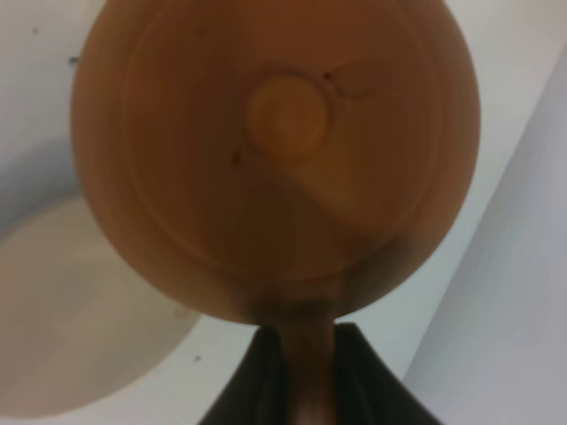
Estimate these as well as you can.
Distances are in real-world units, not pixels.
d(the point at (3, 227), the point at (243, 381)) - 13.2 cm.
front-most of the point at (242, 397), the point at (482, 372) - The point at (242, 397).
direct distance the point at (242, 397)–the point at (99, 239) - 14.3 cm.
the point at (99, 239) camera distance - 21.3 cm.
